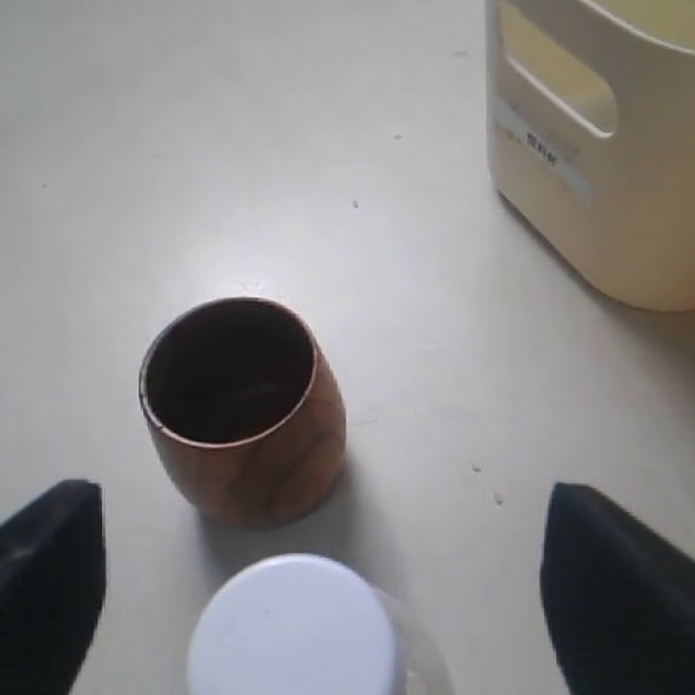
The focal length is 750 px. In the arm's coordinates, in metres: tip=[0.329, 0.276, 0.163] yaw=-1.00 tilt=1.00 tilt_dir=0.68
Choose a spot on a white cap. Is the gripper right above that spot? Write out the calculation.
White cap: at (294, 651)
Where the gripper would land: (347, 583)
Offset right in the picture ≈ -0.010 m
Offset up in the picture ≈ -0.012 m
Picture right, in the arm's axes = (cos(yaw), sin(yaw)) = (cos(-1.00), sin(-1.00)) = (0.540, -0.841)
Picture up, in the arm's axes = (-sin(yaw), cos(yaw)) = (0.841, 0.540)
Move = offset right × picture right + offset up × picture up = -0.010 × (0.540, -0.841) + (-0.012) × (0.841, 0.540) = (-0.015, 0.002) m
Target = tip + move = (0.329, 0.276) + (-0.015, 0.002) = (0.314, 0.278) m
Distance to move = √((-0.015)² + 0.002²) = 0.015 m
Lined up (within 0.02 m)? 0.015 < 0.02, so yes
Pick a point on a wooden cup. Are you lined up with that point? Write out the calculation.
Wooden cup: at (237, 387)
Where the gripper would land: (347, 583)
Offset right in the picture ≈ -0.060 m
Offset up in the picture ≈ 0.122 m
Picture right, in the arm's axes = (cos(yaw), sin(yaw)) = (cos(-1.00), sin(-1.00)) = (0.540, -0.841)
Picture up, in the arm's axes = (-sin(yaw), cos(yaw)) = (0.841, 0.540)
Move = offset right × picture right + offset up × picture up = -0.060 × (0.540, -0.841) + 0.122 × (0.841, 0.540) = (0.070, 0.116) m
Target = tip + move = (0.329, 0.276) + (0.070, 0.116) = (0.399, 0.392) m
Distance to move = √(0.070² + 0.116²) = 0.135 m
Lined up (within 0.02 m)? 0.135 ≥ 0.02, so no
